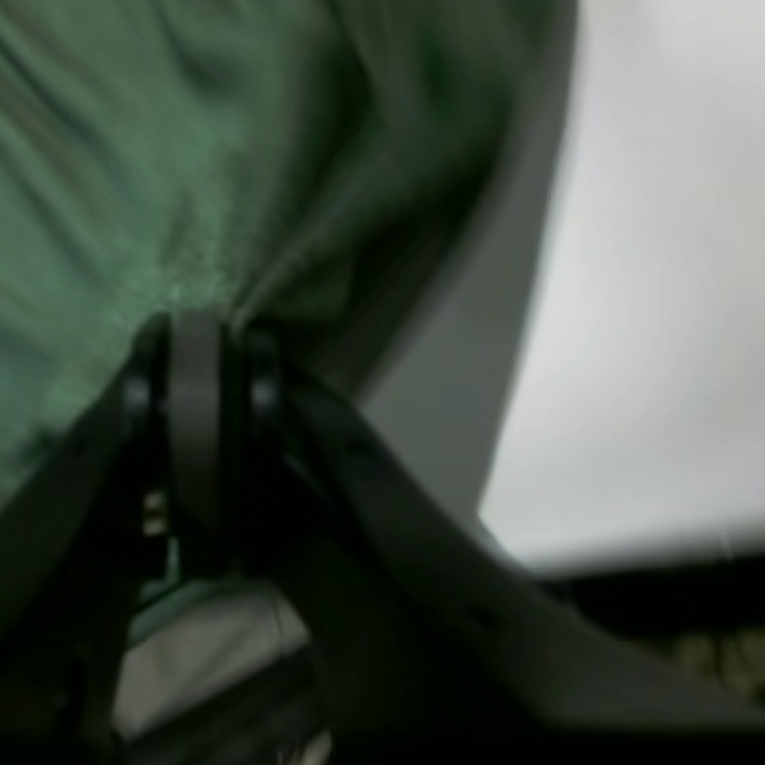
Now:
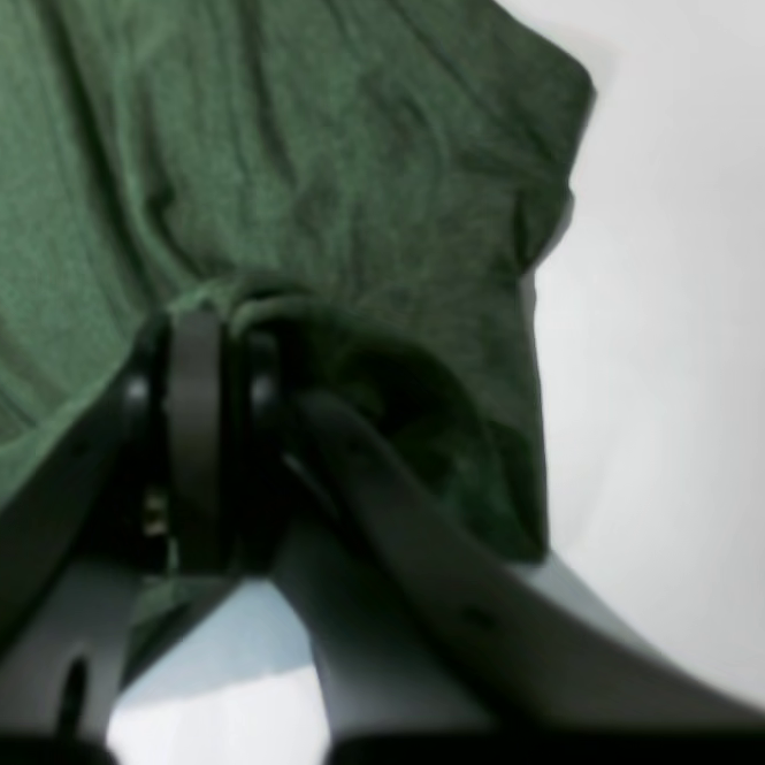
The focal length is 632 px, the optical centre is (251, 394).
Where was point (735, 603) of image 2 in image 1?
[703, 221]
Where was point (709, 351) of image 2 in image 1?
[713, 27]
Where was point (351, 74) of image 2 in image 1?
out of view
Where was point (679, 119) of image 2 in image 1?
out of view
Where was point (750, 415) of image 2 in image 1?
[738, 76]
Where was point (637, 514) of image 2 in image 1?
[636, 162]
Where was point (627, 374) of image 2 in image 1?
[643, 51]
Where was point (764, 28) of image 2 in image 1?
out of view
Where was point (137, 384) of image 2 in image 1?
on the gripper
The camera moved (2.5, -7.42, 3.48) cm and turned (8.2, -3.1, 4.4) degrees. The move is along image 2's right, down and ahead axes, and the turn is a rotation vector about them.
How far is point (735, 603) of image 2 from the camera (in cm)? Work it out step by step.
Same point in image 1: (703, 221)
Lens distortion: small
Corrected for the turn = (703, 221) rotated by (-8.2, 3.1, -4.4) degrees = (729, 275)
Parallax in y = 275 - 603 = -328 px
Pixels from centre = 275 - 394 = -119 px
Depth = (focal length · move down - pixels from centre · move ahead) / parallax = (632 · (-7.42) - (-119) · 3.48) / (-328) = (-4689.44 - (-414.12)) / (-328) = -4275.32 / (-328) = 13.0 cm
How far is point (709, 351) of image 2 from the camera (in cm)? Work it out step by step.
Same point in image 1: (713, 27)
Lens distortion: small
Corrected for the turn = (713, 27) rotated by (-8.2, 3.1, -4.4) degrees = (705, 94)
Parallax in y = 94 - 351 = -257 px
Pixels from centre = 94 - 394 = -300 px
Depth = (focal length · move down - pixels from centre · move ahead) / parallax = (632 · (-7.42) - (-300) · 3.48) / (-257) = (-4689.44 - (-1044)) / (-257) = -3645.44 / (-257) = 14.2 cm
